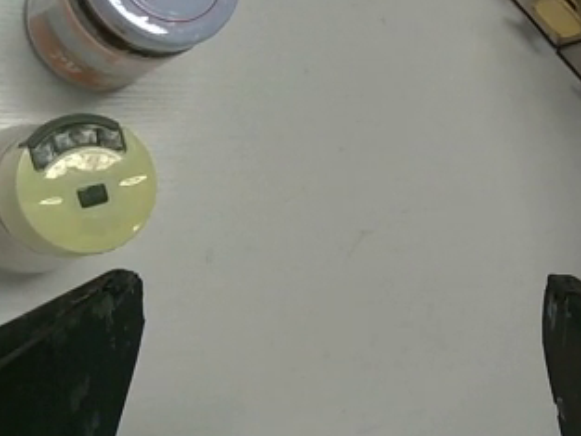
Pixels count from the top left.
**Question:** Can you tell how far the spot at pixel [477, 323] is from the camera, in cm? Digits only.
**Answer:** 48.4

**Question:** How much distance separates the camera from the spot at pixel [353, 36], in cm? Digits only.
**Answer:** 44.1

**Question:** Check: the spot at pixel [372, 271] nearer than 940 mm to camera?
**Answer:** yes

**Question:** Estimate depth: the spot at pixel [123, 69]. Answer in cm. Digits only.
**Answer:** 31.6

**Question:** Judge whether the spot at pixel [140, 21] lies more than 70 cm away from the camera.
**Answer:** no

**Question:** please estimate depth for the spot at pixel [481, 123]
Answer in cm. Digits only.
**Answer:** 49.6

